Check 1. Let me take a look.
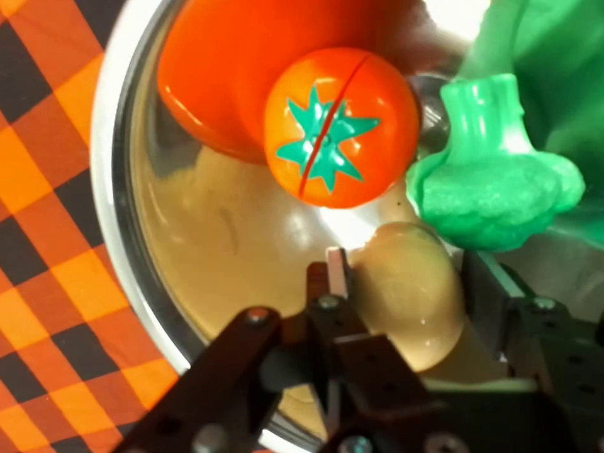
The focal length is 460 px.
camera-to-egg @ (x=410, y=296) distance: 14 centimeters
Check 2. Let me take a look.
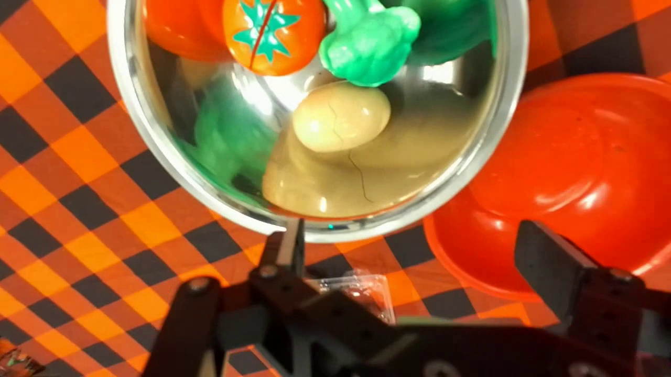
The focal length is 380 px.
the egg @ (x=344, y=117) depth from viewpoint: 24 centimeters
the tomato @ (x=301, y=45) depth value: 22 centimeters
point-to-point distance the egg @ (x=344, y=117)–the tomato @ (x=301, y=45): 5 centimeters
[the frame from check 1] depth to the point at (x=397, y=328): 14 centimeters
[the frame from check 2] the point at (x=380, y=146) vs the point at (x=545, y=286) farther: the point at (x=380, y=146)
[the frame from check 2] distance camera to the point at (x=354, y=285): 36 centimeters
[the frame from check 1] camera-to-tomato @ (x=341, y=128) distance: 15 centimeters
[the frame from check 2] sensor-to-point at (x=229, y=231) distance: 34 centimeters
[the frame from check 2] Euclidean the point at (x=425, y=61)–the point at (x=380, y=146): 6 centimeters
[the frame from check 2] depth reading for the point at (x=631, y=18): 22 centimeters
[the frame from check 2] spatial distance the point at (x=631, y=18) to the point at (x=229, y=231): 32 centimeters
